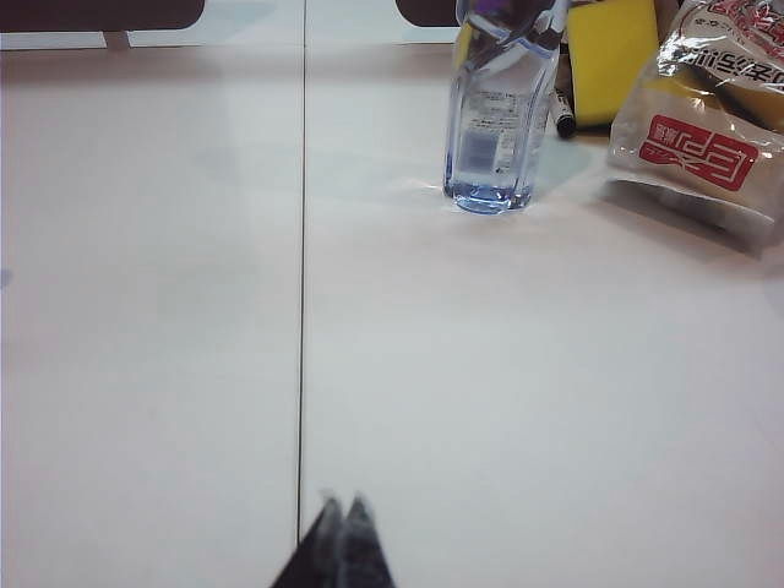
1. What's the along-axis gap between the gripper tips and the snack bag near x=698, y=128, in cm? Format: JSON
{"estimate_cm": 26.4}
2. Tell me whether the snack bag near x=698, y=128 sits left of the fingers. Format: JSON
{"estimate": false}
